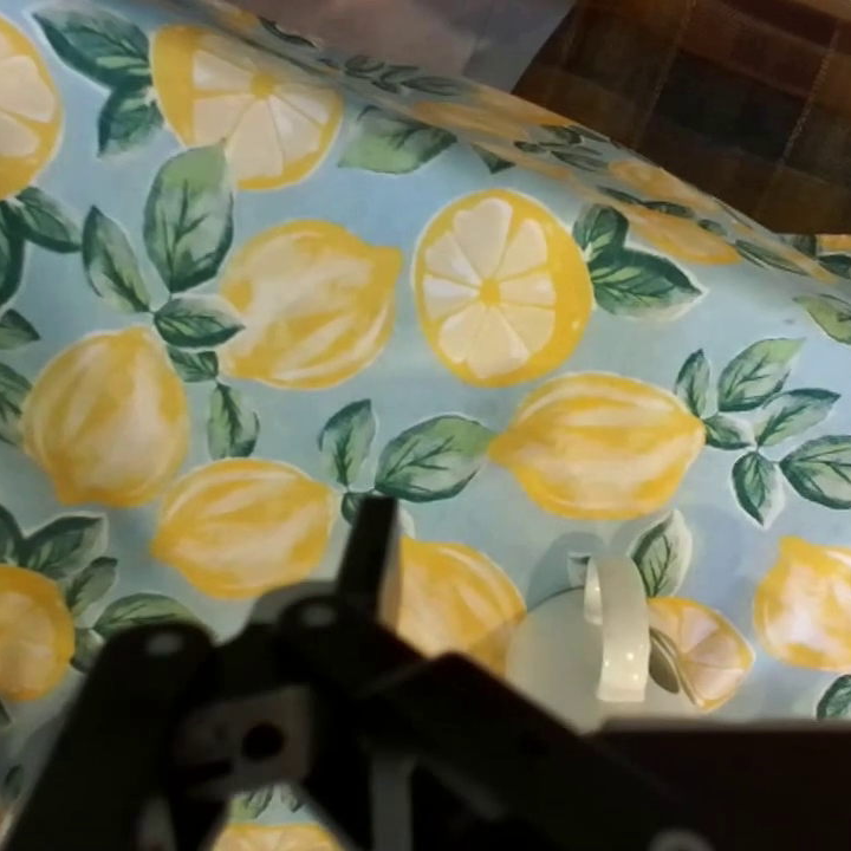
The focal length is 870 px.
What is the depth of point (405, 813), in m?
0.10
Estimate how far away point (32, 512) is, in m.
0.39
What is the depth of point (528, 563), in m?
0.40
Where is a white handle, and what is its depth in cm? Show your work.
Position in the image: (615, 586)
Opposite edges: (609, 554), (627, 702)
Apparent span = √((627 - 609)² + (702 - 554)²) = 149 px
Actual span ≈ 5.8 cm
Depth = focal length · actual span / apparent span = 870 · 5.8 / 149 = 33.9 cm
